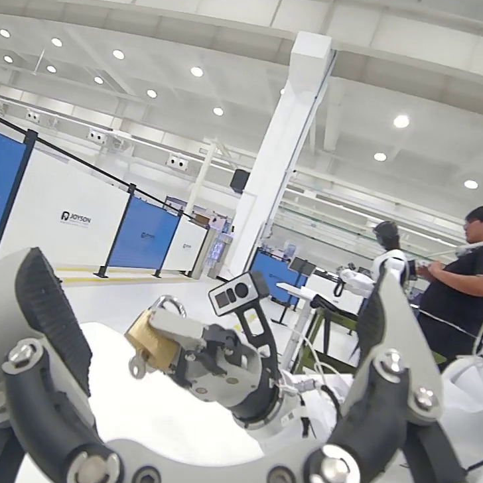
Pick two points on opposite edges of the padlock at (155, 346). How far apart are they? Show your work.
Real span ≈ 4.7 cm
Endpoints: (136, 320), (169, 365)
Span in pixels = √((169 − 136)² + (365 − 320)²) = 56 px
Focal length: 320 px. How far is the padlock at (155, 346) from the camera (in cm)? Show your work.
Depth = focal length × real span ÷ span in pixels = 320 × 4.7 ÷ 56 = 26.9 cm
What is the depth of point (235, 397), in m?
0.303
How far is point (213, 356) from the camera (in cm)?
27.8
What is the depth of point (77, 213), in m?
3.070
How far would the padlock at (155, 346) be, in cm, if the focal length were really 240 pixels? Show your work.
Depth = focal length × real span ÷ span in pixels = 240 × 4.7 ÷ 56 = 20.1 cm
